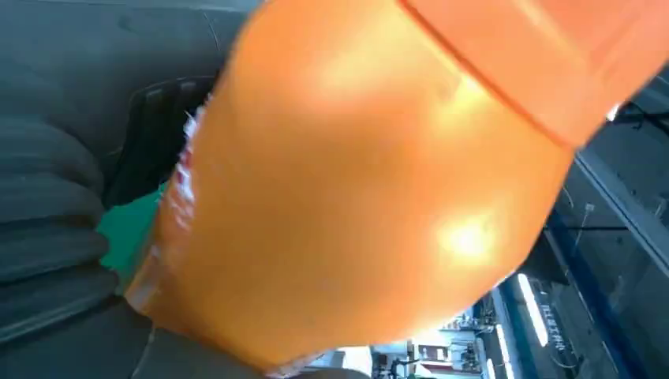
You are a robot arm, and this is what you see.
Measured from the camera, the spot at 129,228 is 43cm away.
